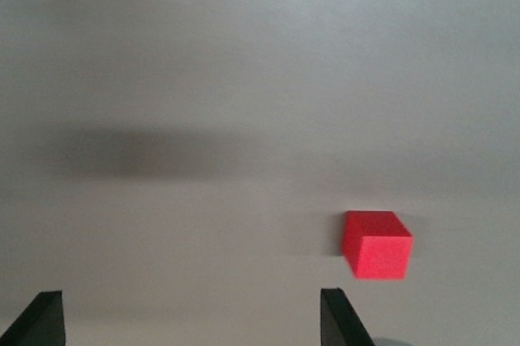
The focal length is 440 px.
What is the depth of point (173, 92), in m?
0.28
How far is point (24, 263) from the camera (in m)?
0.32
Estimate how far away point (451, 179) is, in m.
0.31
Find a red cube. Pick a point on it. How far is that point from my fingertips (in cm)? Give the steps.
Where the fingertips would meet: pixel (192, 297), depth ≈ 16.4 cm
Red cube: pixel (377, 244), depth ≈ 29.0 cm
Ahead = object depth − fingertip depth = 29.0 − 16.4 = 12.6 cm
Right of the fingertips ≈ 11.5 cm
Down from the fingertips ≈ 1.1 cm
Distance = √(ahead² + right² + down²) = √(12.6² + 11.5² + 1.1²) = 17.1 cm
